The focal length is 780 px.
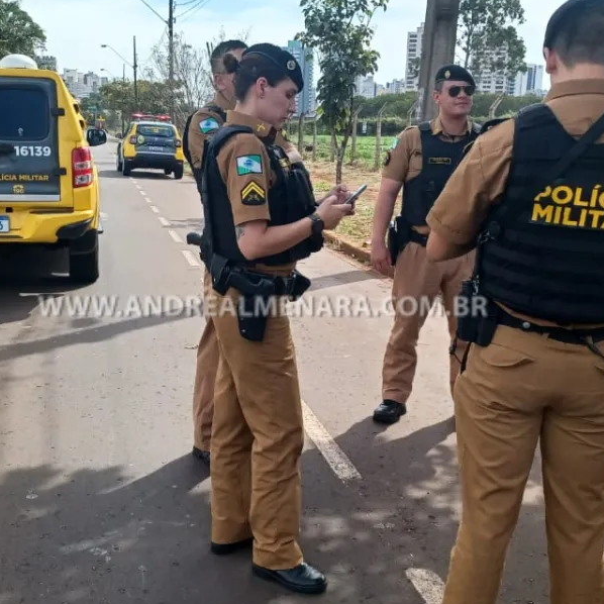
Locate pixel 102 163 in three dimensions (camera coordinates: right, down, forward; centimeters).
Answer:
(-857, -596, 3324)

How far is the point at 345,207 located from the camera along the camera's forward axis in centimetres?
281

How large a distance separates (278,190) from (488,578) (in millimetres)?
1436

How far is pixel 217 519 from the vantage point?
3.15 metres

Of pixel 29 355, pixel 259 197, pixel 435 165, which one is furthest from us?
pixel 29 355

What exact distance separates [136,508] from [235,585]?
2.46 feet

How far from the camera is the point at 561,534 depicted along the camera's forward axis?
2.27 metres

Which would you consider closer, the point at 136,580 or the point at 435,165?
the point at 136,580

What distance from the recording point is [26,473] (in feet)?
12.4

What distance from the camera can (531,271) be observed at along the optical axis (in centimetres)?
214

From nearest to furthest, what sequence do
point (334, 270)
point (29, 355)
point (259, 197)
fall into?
point (259, 197), point (29, 355), point (334, 270)

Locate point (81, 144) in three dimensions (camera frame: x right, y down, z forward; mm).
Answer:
(-2046, -1455, 7171)

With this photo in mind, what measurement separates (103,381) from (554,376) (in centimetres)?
361

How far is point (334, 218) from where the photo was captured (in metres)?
2.78

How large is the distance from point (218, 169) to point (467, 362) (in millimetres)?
1091

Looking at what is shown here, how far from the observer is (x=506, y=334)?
2.22 m

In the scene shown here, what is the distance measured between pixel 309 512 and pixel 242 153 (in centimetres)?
171

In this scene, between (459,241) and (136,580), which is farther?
(136,580)

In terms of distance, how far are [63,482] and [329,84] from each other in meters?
10.7

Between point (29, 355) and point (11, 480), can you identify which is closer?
point (11, 480)

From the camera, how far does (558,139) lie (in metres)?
2.06

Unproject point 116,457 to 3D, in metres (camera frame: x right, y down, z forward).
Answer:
(-0.96, 0.80, 3.99)

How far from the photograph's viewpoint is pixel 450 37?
7336mm
